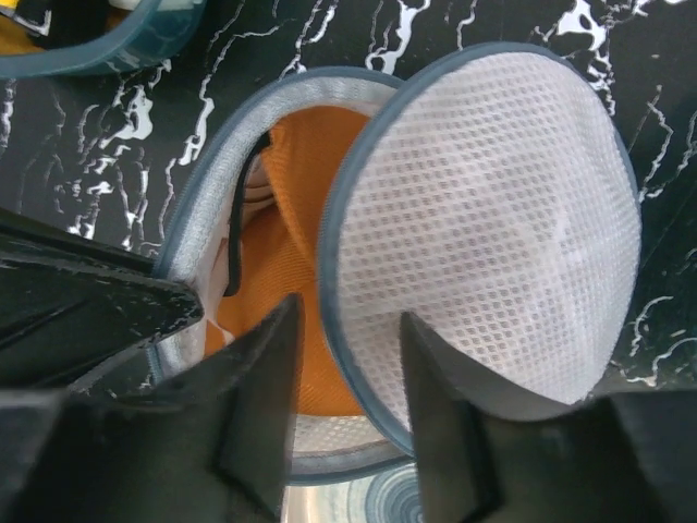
<question>Say the depth of the surface at column 538, row 63.
[A] 15.2cm [B] 28.5cm</question>
<answer>[A]</answer>
<question>Which one is farther, camera-wise: the surface at column 532, row 280 or the surface at column 456, row 351?
[A] the surface at column 532, row 280 [B] the surface at column 456, row 351</question>
<answer>[A]</answer>
<question>Would you say the surface at column 346, row 287 or the surface at column 548, row 275 is farther from the camera?
[A] the surface at column 548, row 275 [B] the surface at column 346, row 287</question>
<answer>[A]</answer>
<question>Give me the direct distance from the surface at column 538, row 63 to the surface at column 532, row 280.
[A] 1.2cm [B] 7.8cm [C] 4.2cm [D] 2.3cm</question>
<answer>[B]</answer>
<question>Which one is more in the foreground, the surface at column 430, row 159 or the surface at column 64, row 338?
[A] the surface at column 430, row 159 [B] the surface at column 64, row 338</question>
<answer>[B]</answer>
<question>Estimate the true distance between the surface at column 430, row 159 and the surface at column 548, row 275.
[A] 6.0cm [B] 3.5cm</question>
<answer>[A]</answer>
